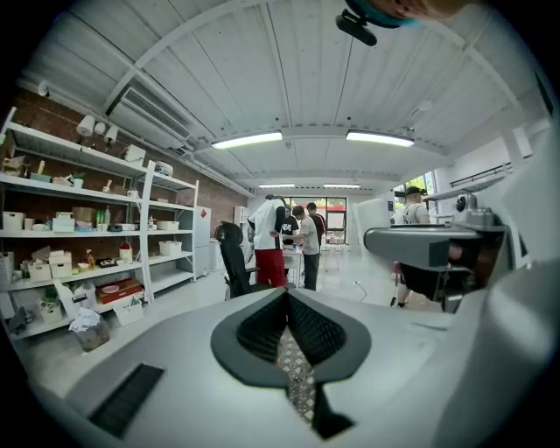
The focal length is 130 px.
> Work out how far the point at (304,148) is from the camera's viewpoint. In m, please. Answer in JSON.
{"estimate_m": 2.644}
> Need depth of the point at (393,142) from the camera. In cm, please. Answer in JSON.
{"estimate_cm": 147.8}
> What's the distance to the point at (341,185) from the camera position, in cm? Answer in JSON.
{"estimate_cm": 393.3}
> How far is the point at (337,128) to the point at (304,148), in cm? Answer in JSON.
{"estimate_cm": 90.8}
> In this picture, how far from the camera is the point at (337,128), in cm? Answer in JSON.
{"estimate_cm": 184.2}
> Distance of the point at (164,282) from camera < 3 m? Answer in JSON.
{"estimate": true}
